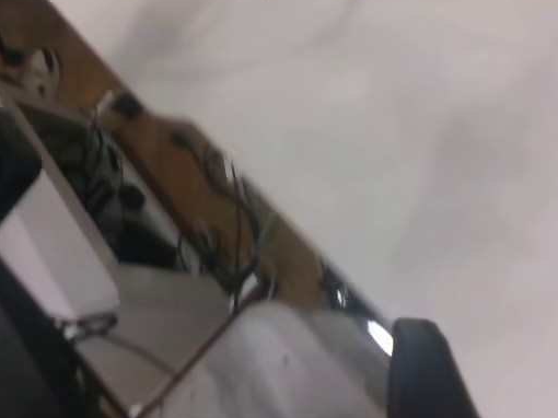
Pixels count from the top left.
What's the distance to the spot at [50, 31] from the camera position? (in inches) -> 82.2 in.
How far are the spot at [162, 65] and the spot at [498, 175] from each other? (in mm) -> 341 mm.
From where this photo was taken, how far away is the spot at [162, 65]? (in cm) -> 64.3 cm.
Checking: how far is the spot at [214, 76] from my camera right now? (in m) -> 0.606 m.
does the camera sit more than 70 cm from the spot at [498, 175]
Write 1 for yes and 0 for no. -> 0
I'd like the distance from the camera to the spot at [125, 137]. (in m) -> 1.980 m.
